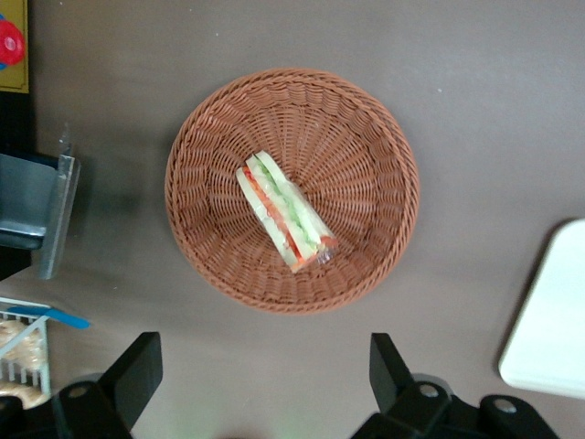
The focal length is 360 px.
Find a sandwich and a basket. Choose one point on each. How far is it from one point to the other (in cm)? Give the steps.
Sandwich: at (299, 233), depth ≈ 35.7 cm
Basket: at (334, 139), depth ≈ 42.2 cm
Gap across the image ≈ 11.8 cm
Depth gap = 42.2 − 35.7 = 6.5 cm
Total distance = √(gap across the image² + depth gap²) = √(11.8² + 6.5²) = 13.5 cm
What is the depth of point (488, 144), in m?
0.429
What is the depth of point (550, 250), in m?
0.458
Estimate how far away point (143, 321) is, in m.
0.541
